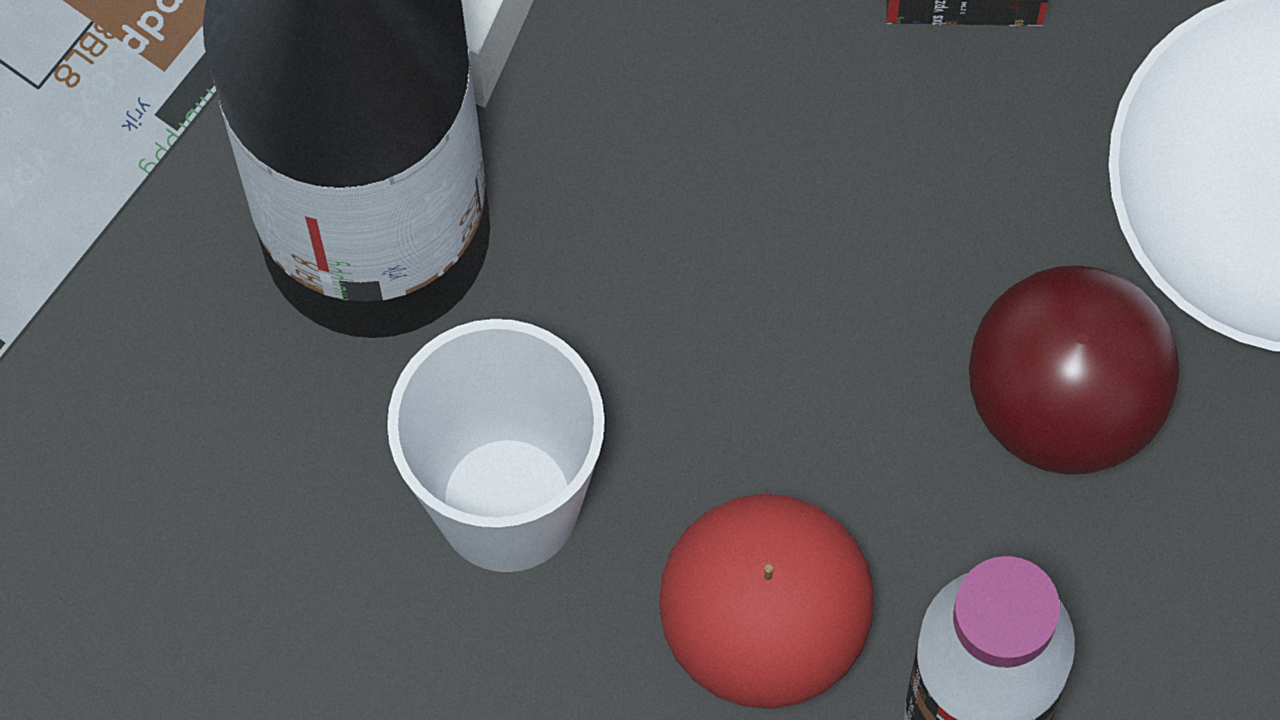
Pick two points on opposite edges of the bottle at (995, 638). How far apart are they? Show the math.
Real size ≈ 4.6 cm
Endpoints: (919, 638), (1074, 638)
Size in pixels = 1074 − 919 = 155 px
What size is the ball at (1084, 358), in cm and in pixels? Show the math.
Real size ≈ 6.6 cm
Endpoints: (1000, 443), (1147, 296)
Size in pixels = √((1147 − 1000)² + (443 − 296)²) = 208 px
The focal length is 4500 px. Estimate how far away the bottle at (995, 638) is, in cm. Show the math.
Depth = focal length × real size / size in pixels = 4500 × 4.6 / 155 = 133.5 cm
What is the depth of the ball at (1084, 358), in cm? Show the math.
Depth = focal length × real size / size in pixels = 4500 × 6.6 / 208 = 142.8 cm
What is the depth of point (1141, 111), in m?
1.47
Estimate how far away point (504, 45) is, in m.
1.49
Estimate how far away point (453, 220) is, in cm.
140.5
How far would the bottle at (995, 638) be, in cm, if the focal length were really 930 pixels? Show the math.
Depth = focal length × real size / size in pixels = 930 × 4.6 / 155 = 27.6 cm
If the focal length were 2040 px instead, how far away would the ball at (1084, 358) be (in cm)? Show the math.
Depth = focal length × real size / size in pixels = 2040 × 6.6 / 208 = 64.7 cm
